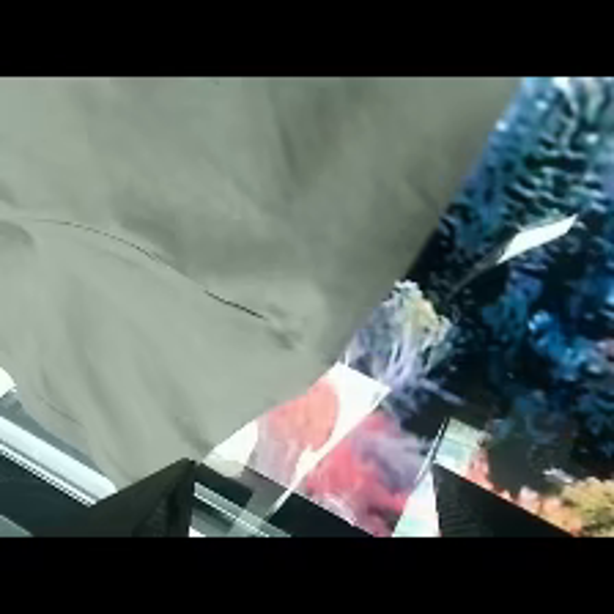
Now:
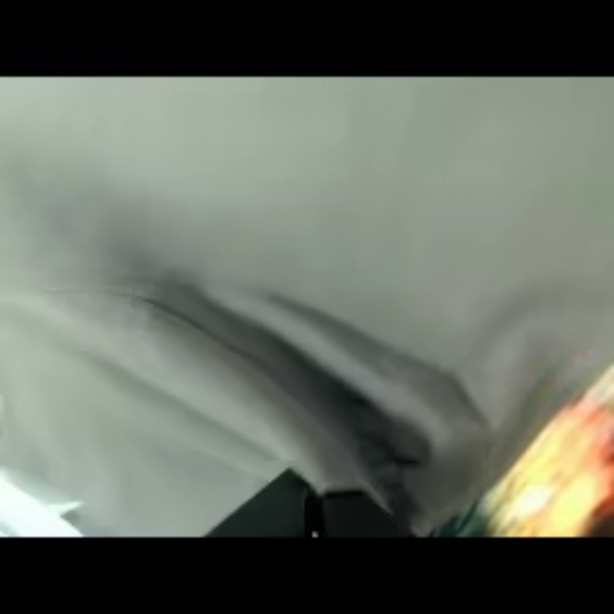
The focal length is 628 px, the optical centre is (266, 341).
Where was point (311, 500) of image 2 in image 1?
on the gripper
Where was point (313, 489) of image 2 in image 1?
on the gripper
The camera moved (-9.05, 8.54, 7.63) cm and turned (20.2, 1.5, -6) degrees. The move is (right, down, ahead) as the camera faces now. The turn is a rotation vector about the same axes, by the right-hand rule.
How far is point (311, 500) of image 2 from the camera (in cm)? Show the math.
In image 1: it moves with the camera, so can't triangulate
Estimated depth ~ 13.6 cm
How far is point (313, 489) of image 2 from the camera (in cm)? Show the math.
In image 1: it moves with the camera, so can't triangulate
Estimated depth ~ 13.7 cm
